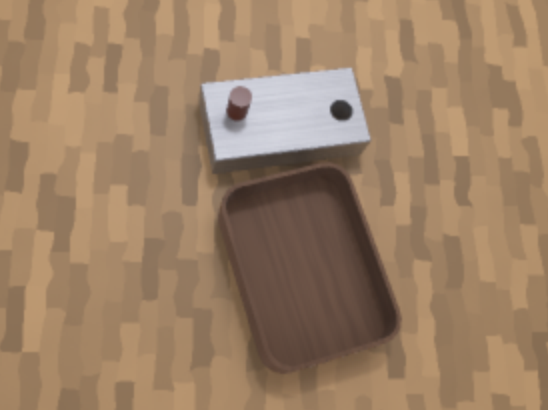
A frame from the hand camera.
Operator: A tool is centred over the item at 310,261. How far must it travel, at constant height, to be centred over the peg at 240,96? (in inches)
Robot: 3.1 inches
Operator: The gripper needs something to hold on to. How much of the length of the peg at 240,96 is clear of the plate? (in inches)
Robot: 0.6 inches
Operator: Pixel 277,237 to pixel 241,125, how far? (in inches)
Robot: 2.1 inches
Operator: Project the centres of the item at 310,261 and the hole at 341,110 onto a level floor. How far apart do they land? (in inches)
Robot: 3.0 inches
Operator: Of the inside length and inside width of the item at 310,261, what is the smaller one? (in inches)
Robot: 2.3 inches
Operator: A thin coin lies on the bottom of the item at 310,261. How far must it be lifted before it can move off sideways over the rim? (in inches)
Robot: 0.6 inches
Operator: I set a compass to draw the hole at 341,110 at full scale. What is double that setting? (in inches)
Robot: 0.5 inches
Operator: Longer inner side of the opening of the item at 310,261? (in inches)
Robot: 3.2 inches
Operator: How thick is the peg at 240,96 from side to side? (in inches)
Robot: 0.4 inches
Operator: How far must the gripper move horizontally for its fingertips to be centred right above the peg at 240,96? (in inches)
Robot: 5.8 inches
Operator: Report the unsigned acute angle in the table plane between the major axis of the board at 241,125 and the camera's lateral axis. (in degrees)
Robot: 12 degrees
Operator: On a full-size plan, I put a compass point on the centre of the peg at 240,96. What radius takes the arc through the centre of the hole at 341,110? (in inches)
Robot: 2.0 inches
